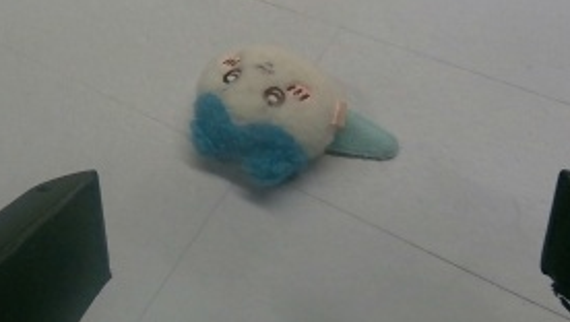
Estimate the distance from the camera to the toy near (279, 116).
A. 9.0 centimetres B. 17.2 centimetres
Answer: B
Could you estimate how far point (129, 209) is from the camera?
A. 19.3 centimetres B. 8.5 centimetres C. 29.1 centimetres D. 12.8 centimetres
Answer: A
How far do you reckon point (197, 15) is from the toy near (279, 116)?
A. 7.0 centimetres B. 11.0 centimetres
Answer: B
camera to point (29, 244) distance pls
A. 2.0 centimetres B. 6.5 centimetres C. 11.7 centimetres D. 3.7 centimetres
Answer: B
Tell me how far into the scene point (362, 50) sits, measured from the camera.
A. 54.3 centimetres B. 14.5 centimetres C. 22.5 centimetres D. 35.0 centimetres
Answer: C
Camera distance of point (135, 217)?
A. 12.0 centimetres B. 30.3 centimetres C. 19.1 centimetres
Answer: C
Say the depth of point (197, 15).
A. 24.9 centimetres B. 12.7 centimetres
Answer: A
